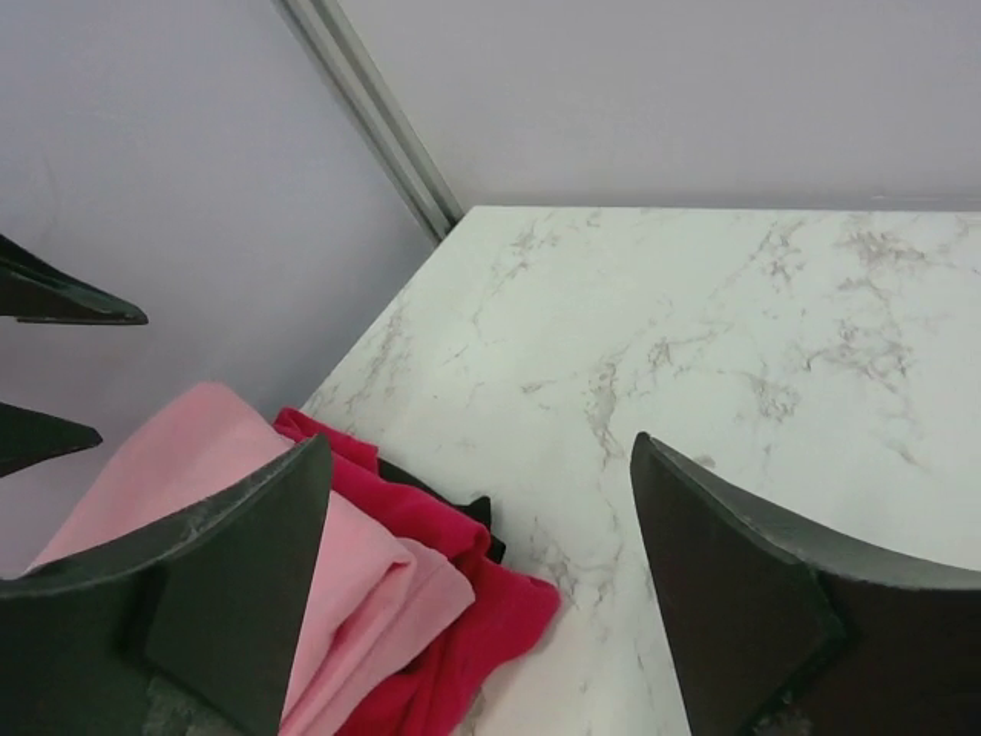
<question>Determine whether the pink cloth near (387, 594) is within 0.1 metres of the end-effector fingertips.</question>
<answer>yes</answer>
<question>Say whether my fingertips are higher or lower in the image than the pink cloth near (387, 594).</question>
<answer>higher</answer>
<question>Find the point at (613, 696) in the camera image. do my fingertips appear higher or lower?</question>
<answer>higher</answer>
